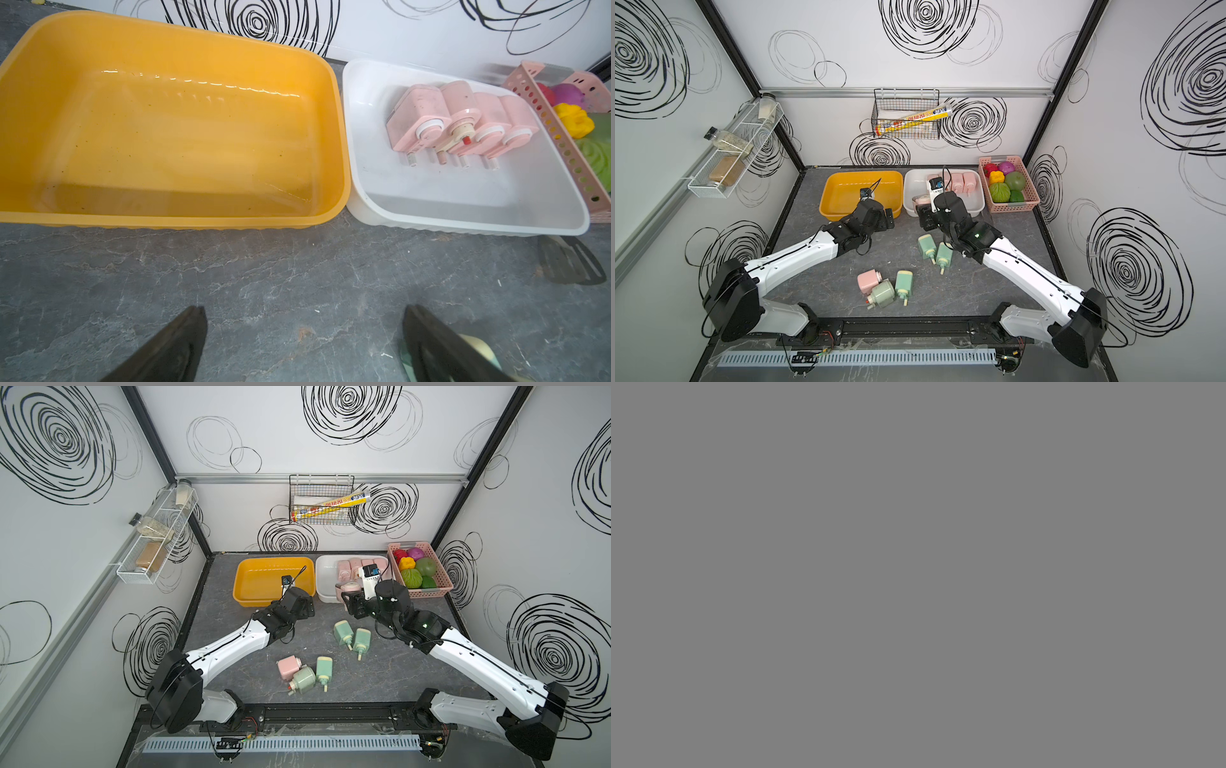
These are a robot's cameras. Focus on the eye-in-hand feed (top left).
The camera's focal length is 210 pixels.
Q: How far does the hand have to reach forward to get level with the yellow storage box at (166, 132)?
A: 9.1 in
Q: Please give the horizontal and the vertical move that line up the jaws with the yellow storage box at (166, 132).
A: 7.3 in to the left and 1.0 in up
